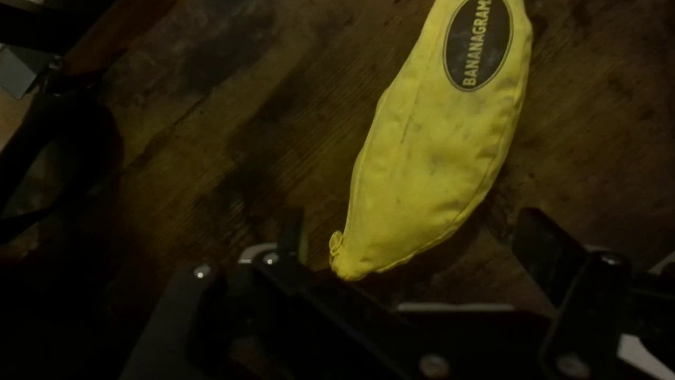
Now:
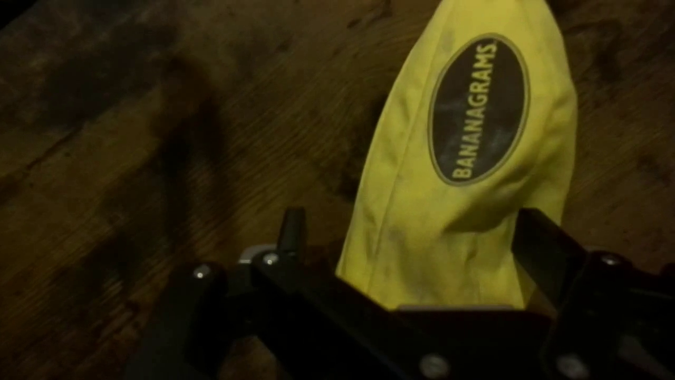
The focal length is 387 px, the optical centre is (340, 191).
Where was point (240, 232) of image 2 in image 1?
[325, 159]
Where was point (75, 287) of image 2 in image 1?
[210, 209]
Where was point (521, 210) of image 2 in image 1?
moved
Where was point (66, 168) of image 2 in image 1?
[201, 122]
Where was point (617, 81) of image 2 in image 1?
[589, 25]
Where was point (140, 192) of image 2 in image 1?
[253, 136]
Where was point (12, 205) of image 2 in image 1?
[164, 152]
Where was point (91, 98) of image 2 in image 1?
[216, 70]
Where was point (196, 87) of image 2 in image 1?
[289, 56]
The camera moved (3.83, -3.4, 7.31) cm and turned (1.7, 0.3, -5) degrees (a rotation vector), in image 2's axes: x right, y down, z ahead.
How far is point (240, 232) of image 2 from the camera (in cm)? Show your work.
Match in image 1: (325, 159)
Lens distortion: small
With the camera's turn undone = (325, 159) rotated by (-1.7, -0.3, 5) degrees = (325, 169)
Parallax in x = 325 - 240 = 85 px
Pixels from centre = 325 - 340 = -15 px
Depth = (focal length * move right - pixels from centre * move ahead) / parallax = (387 * 3.83 - (-15) * 7.31) / 85 = (1482.21 - (-109.65)) / 85 = 1591.86 / 85 = 18.7 cm
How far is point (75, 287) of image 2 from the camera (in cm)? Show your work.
Match in image 1: (210, 209)
Lens distortion: small
With the camera's turn undone = (210, 209) rotated by (-1.7, -0.3, 5) degrees = (206, 209)
Parallax in x = 206 - 75 = 131 px
Pixels from centre = 206 - 340 = -134 px
Depth = (focal length * move right - pixels from centre * move ahead) / parallax = (387 * 3.83 - (-134) * 7.31) / 131 = (1482.21 - (-979.54)) / 131 = 2461.75 / 131 = 18.8 cm
